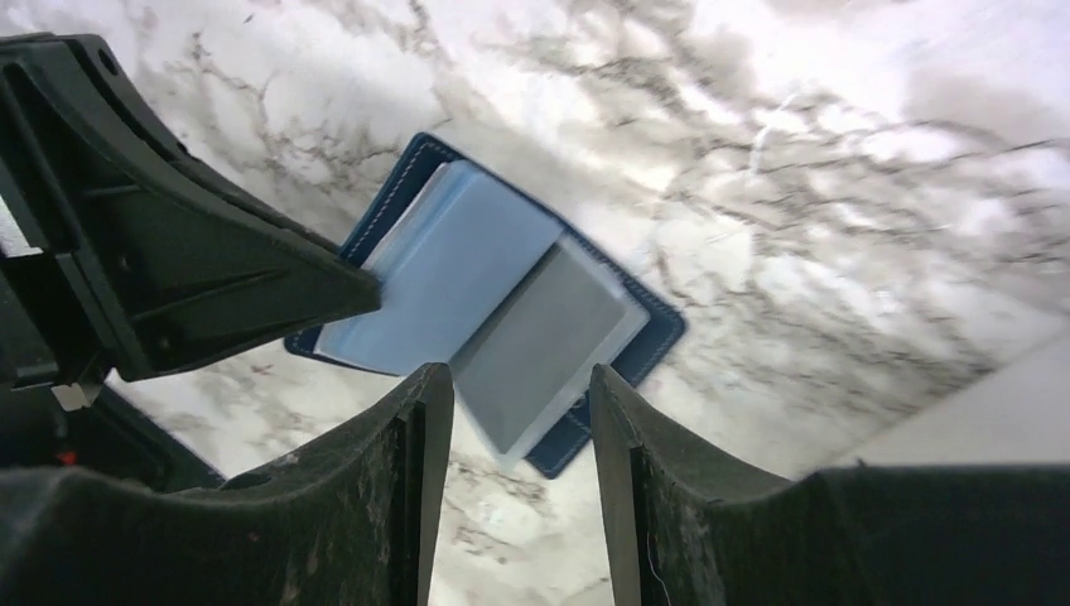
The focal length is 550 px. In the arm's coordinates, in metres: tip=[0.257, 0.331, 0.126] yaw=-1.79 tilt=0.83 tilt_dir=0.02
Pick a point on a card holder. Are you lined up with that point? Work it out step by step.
Card holder: pixel (429, 152)
Where the gripper would land if lowered vertically: (577, 337)
Offset right in the image: about -0.044 m
Offset up in the image: about 0.070 m
Image right, in the arm's axes = (cos(yaw), sin(yaw)) = (cos(-1.79), sin(-1.79)) = (-0.217, -0.976)
Image up, in the arm's axes = (-sin(yaw), cos(yaw)) = (0.976, -0.217)
Move = offset right * image right + offset up * image up = -0.044 * (-0.217, -0.976) + 0.070 * (0.976, -0.217) = (0.078, 0.028) m
Target = tip + move = (0.257, 0.331) + (0.078, 0.028) = (0.335, 0.359) m
Length of the move = sqrt(0.078^2 + 0.028^2) = 0.083 m
Lined up (within 0.02 m)? 0.083 >= 0.02, so no
